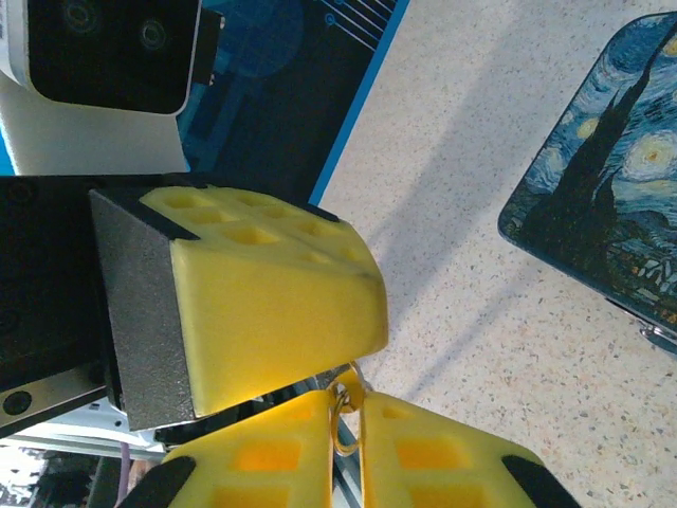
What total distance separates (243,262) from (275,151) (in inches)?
26.85

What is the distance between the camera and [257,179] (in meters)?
0.721

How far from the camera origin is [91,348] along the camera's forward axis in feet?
0.376

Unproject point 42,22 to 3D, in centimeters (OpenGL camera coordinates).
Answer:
(-6.9, 5.5, -9.5)

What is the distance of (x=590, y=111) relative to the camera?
21.1 cm

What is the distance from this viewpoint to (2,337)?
9.7cm

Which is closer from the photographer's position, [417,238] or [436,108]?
[417,238]

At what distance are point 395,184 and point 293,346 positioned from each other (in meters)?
0.444

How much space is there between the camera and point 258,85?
68.5 centimetres

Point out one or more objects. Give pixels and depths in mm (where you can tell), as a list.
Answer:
- tin (608, 202): 186 mm
- thin brassy ring (345, 415)

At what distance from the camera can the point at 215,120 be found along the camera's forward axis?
0.671 m

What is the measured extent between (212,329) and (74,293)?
5.8 cm

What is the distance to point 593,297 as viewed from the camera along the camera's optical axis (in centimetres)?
25.2

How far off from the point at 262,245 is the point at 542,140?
320mm

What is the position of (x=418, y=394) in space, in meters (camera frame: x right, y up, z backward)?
(0.066, -0.114, -0.348)

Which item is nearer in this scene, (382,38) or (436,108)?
(436,108)

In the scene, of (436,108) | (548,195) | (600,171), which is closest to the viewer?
(600,171)

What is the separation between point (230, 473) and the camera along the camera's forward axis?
0.060 m
